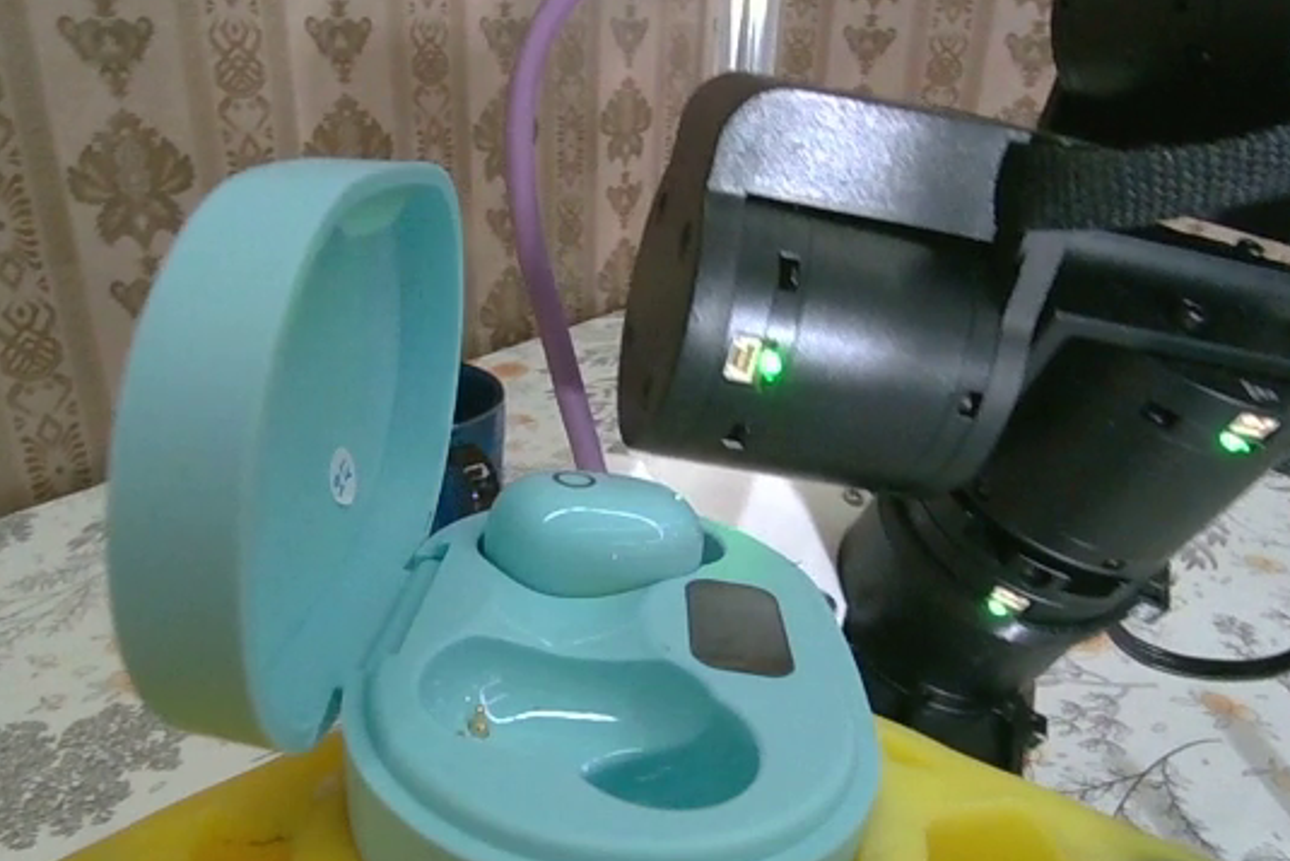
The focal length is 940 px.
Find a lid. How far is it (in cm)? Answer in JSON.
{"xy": [307, 539], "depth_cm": 7.3}
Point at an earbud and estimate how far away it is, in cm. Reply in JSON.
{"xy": [575, 534], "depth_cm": 8.4}
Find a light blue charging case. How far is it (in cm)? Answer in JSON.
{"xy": [596, 695], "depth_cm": 7.3}
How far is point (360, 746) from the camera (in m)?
0.06
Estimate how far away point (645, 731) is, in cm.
7.1
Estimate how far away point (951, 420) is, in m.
0.16
